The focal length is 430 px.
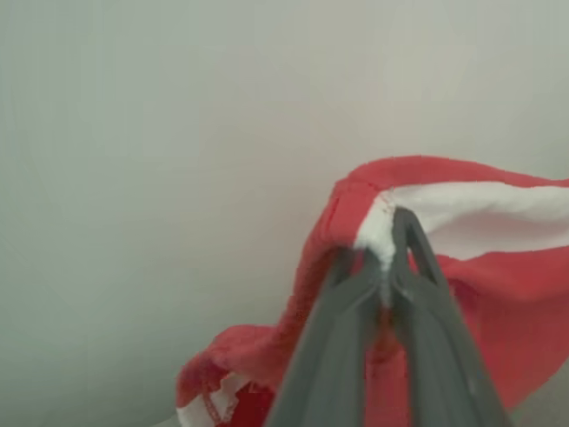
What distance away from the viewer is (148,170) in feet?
0.889

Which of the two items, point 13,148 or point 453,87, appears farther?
point 453,87

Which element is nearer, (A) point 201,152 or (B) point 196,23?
(B) point 196,23

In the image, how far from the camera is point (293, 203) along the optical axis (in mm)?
325

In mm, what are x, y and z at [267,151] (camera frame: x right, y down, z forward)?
(-11, -43, 295)

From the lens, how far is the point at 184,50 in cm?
24.5

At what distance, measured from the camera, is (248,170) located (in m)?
0.297

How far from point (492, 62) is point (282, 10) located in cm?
20.3

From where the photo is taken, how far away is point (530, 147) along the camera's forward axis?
41.7 centimetres

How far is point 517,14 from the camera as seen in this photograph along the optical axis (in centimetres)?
32.4

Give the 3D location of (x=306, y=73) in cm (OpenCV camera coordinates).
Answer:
(1.4, -9.3, 27.9)

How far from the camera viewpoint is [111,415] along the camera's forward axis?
1.150ft

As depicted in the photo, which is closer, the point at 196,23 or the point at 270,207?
the point at 196,23

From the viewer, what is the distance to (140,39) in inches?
9.19

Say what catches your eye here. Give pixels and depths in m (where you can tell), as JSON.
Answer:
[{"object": "garment", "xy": [539, 260]}, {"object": "pale wall", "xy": [244, 52], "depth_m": 0.257}]

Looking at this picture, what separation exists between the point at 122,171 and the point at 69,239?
0.050m

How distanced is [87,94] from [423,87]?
0.764 ft

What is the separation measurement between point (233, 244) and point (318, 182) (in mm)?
77
